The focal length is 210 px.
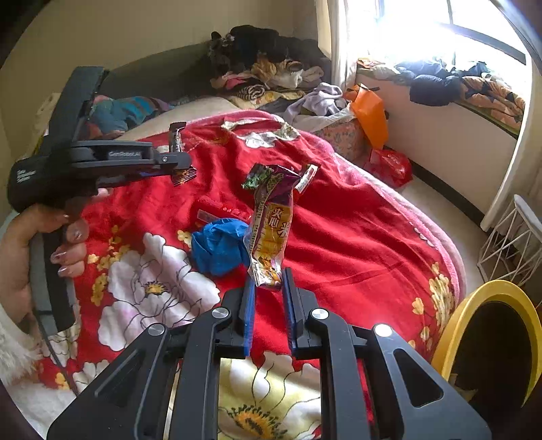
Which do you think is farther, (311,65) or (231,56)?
(311,65)

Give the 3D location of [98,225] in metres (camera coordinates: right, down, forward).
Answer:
(-0.294, 0.007, 0.267)

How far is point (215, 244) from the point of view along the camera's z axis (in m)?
0.20

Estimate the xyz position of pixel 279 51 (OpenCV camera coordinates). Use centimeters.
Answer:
(7.9, -129.6, 118.4)

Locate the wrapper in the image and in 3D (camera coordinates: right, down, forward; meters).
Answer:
[177, 139], at (-0.100, -0.090, 0.197)

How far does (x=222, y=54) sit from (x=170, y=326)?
1793mm

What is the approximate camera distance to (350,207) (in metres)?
0.27

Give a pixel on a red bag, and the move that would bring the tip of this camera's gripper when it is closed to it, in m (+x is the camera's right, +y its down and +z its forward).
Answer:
[390, 166], offset (0.788, -0.402, 1.031)

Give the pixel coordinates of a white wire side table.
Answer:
[515, 237]

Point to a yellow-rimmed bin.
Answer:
(491, 335)

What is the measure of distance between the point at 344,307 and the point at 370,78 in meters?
1.77

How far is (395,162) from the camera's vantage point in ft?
3.82

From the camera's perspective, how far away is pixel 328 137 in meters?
1.25

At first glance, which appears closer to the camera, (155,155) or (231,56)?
(155,155)

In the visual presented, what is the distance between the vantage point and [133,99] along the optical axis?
3.470 feet

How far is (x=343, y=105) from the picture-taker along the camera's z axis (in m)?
1.20

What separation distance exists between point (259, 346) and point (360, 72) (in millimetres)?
1925

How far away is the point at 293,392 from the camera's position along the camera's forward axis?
112 millimetres

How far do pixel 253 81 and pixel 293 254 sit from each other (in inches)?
64.17

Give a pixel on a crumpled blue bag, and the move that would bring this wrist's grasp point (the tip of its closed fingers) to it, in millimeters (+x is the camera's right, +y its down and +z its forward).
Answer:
(217, 247), offset (-51, -12, 64)

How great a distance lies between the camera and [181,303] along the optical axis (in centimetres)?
17.1

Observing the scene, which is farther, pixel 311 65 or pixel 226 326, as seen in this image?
pixel 311 65

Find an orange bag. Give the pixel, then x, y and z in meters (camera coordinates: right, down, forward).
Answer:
(371, 115), at (0.674, -0.706, 1.123)
